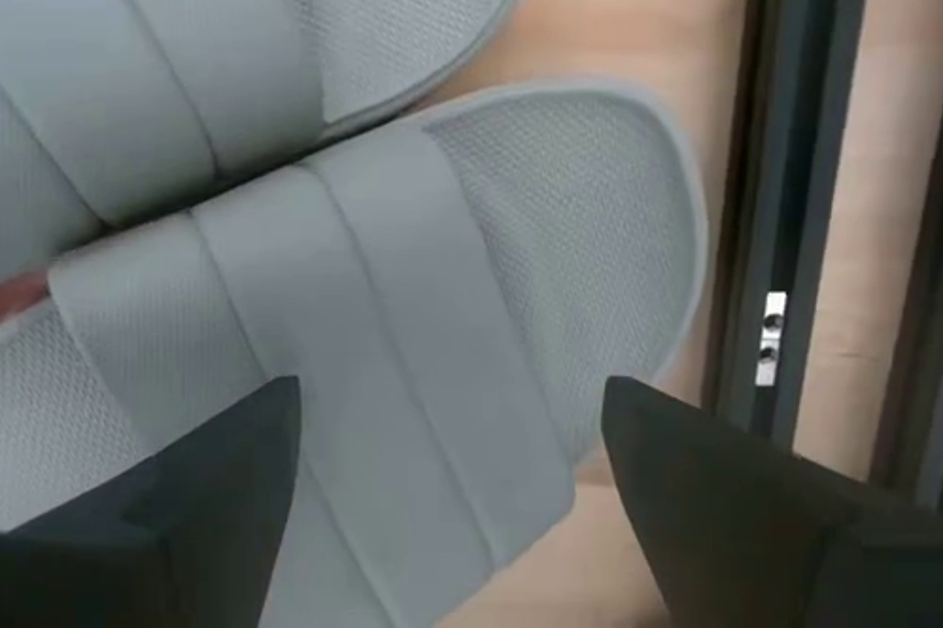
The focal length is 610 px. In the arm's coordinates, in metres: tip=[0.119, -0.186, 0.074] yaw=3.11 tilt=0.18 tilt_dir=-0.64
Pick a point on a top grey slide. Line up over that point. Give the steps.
Top grey slide: at (369, 307)
Going straight down, the gripper lands at: (467, 353)
Gap right in the image ~ -0.020 m
Gap up in the image ~ 0.011 m
Image right, in the arm's axes = (cos(yaw), sin(yaw)) = (cos(3.11), sin(3.11)) = (-1.000, 0.032)
Image up, in the arm's axes = (-sin(yaw), cos(yaw)) = (-0.032, -1.000)
Move = gap right * image right + gap up * image up = -0.020 * (-1.000, 0.032) + 0.011 * (-0.032, -1.000) = (0.020, -0.012) m
New position = tip + move = (0.119, -0.186) + (0.020, -0.012) = (0.139, -0.198) m
Distance to move = sqrt(0.020**2 + (-0.012)**2) = 0.023 m
Lined up to begin with (within 0.02 m)? 0.023 >= 0.02, so no
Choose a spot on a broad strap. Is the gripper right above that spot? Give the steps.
Broad strap: at (352, 271)
Going straight down, the gripper lands at: (467, 353)
Gap right in the image ~ -0.023 m
Gap up in the image ~ 0.019 m
Image right, in the arm's axes = (cos(yaw), sin(yaw)) = (cos(3.11), sin(3.11)) = (-1.000, 0.032)
Image up, in the arm's axes = (-sin(yaw), cos(yaw)) = (-0.032, -1.000)
Move = gap right * image right + gap up * image up = -0.023 * (-1.000, 0.032) + 0.019 * (-0.032, -1.000) = (0.022, -0.020) m
New position = tip + move = (0.119, -0.186) + (0.022, -0.020) = (0.141, -0.206) m
Distance to move = sqrt(0.022**2 + (-0.020)**2) = 0.030 m
Lined up (within 0.02 m)? 0.030 >= 0.02, so no
